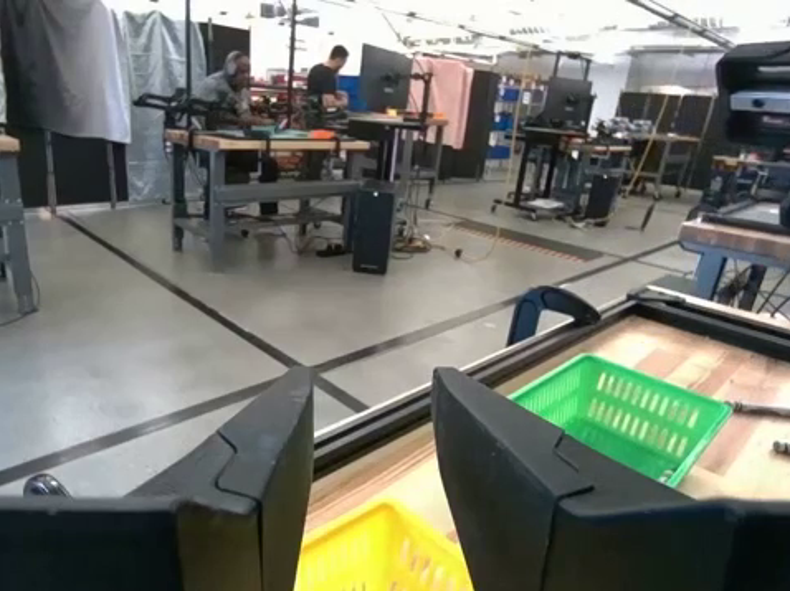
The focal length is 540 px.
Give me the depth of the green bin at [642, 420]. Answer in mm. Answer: about 431 mm
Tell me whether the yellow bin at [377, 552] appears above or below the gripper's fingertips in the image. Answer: below
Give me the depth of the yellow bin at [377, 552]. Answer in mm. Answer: about 263 mm
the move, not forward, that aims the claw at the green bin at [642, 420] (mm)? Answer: right 241 mm; down 182 mm
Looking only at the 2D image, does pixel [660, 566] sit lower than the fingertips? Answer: yes
